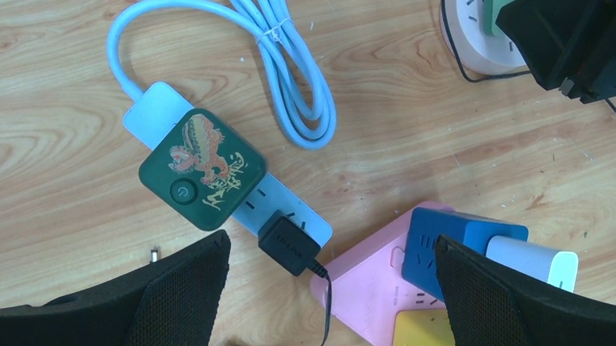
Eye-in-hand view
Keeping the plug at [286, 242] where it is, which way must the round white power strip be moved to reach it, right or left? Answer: left
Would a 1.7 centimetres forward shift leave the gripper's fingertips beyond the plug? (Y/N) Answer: N
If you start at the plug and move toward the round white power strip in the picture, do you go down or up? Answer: up
